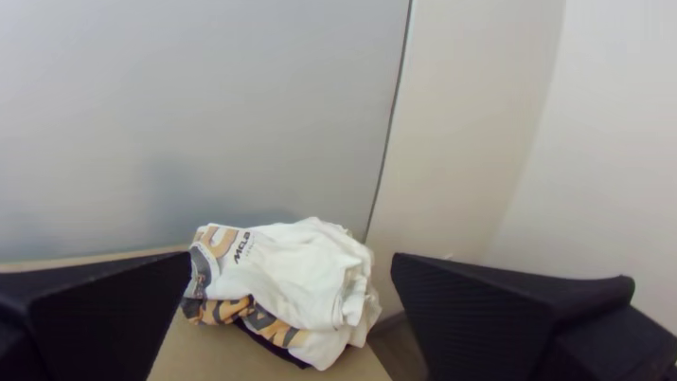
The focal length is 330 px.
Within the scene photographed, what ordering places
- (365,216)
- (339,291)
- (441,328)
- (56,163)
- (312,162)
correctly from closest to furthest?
1. (441,328)
2. (339,291)
3. (56,163)
4. (312,162)
5. (365,216)

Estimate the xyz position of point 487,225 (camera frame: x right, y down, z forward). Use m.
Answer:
(0.726, 0.170, 1.461)

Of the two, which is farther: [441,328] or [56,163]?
[56,163]

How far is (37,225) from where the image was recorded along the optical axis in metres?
0.43

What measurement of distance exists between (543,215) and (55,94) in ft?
5.75

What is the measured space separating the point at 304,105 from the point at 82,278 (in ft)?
2.05

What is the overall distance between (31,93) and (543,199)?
178.0 centimetres

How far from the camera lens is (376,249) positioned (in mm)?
1036

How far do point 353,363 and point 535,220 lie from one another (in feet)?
4.32

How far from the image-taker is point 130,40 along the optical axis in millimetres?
403

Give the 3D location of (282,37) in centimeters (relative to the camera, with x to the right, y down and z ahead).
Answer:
(-9.7, -28.2, 54.7)

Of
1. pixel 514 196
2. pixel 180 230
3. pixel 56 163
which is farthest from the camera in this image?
pixel 514 196

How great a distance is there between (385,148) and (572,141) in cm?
97.1

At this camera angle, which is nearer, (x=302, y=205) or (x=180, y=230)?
(x=180, y=230)

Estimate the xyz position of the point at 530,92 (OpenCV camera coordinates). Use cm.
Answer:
(80.1, -38.4, 112.2)

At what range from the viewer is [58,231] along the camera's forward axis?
0.47 m

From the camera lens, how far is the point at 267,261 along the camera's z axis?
435 mm

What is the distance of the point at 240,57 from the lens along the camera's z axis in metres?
0.53

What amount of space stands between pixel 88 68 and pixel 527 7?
127.5 cm

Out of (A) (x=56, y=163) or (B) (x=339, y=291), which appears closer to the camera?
(B) (x=339, y=291)

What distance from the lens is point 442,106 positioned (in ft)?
2.85

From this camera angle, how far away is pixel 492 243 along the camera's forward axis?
5.291ft

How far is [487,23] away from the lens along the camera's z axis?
0.80 m
